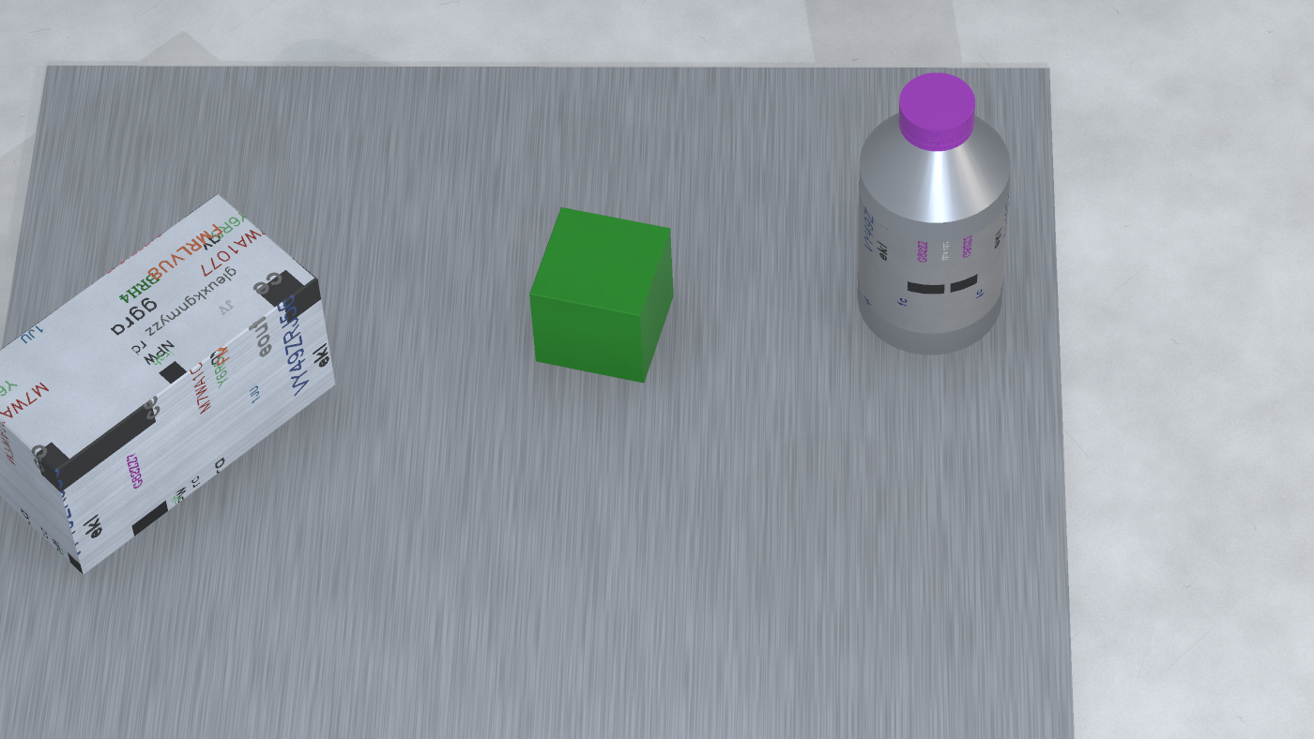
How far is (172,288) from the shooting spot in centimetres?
157.4

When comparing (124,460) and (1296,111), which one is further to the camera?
(1296,111)

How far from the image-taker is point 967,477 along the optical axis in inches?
62.83

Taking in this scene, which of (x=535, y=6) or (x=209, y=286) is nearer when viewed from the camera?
(x=209, y=286)

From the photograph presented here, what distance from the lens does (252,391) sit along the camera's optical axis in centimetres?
159.0

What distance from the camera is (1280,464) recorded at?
5.242 feet

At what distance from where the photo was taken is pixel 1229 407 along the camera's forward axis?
1616 millimetres

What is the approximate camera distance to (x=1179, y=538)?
5.177ft

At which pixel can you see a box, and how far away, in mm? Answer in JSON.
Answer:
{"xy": [157, 381], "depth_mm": 1547}

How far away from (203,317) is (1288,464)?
44.4 centimetres

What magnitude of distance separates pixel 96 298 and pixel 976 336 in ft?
1.193

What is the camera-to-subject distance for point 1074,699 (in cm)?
153.5

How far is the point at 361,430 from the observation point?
1.620 metres

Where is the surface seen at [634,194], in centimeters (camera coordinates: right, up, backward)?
(-1.0, 7.5, -169.0)

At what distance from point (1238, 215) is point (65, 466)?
1.681 ft

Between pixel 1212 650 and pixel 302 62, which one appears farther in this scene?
pixel 302 62

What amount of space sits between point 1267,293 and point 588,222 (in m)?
0.288

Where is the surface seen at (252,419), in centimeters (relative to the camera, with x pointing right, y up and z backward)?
(-16.6, -2.1, -160.3)

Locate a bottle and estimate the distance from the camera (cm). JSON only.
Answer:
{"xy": [932, 220], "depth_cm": 156.2}
